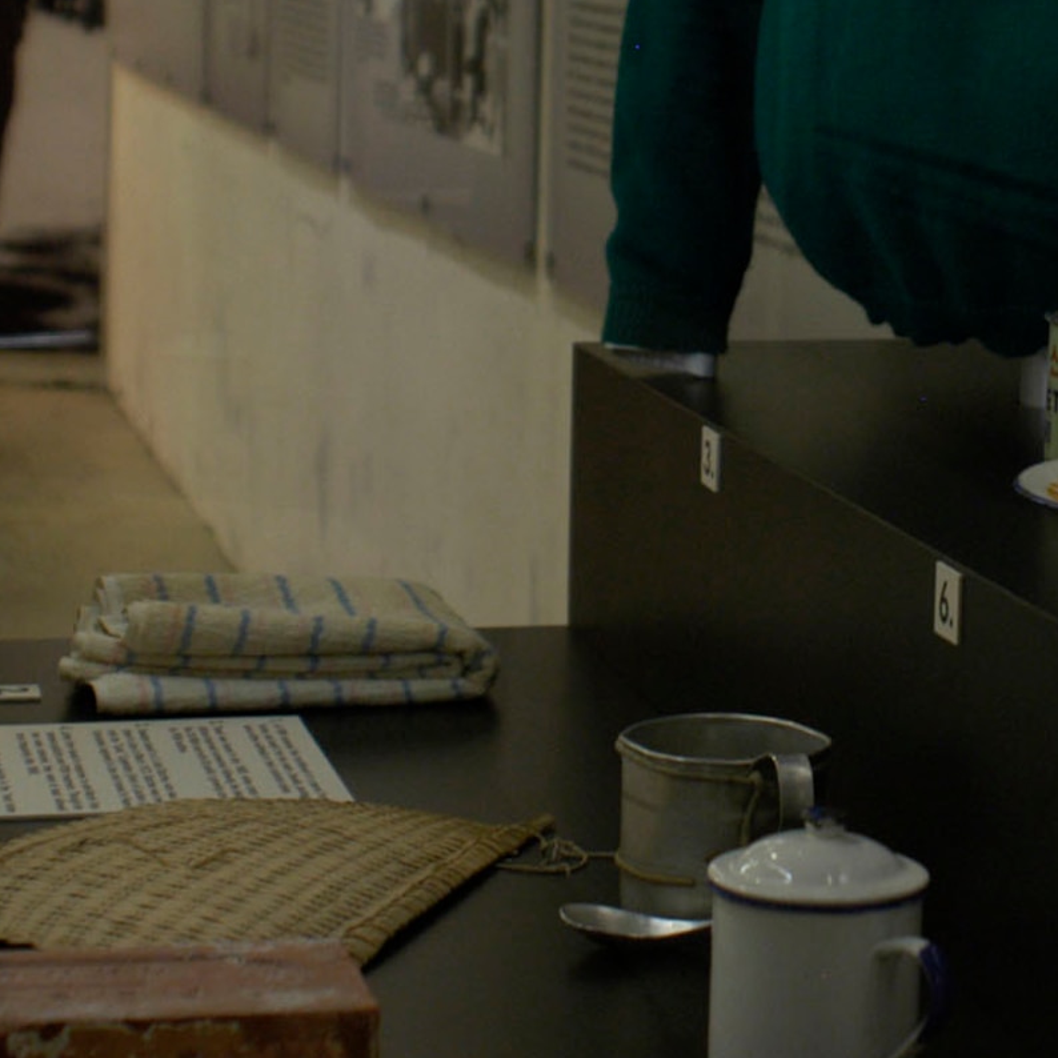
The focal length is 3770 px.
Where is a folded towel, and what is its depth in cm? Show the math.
Pixel: (269, 642)
Edges: (72, 637), (493, 648)
Apparent size = √((493 - 72)² + (648 - 637)²) = 421 px
Actual size ≈ 26.2 cm
Depth = focal length × actual size / apparent size = 3770 × 26.2 / 421 = 234.6 cm
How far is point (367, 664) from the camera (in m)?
2.348
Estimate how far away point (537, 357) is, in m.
3.060
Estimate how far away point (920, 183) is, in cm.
237.7
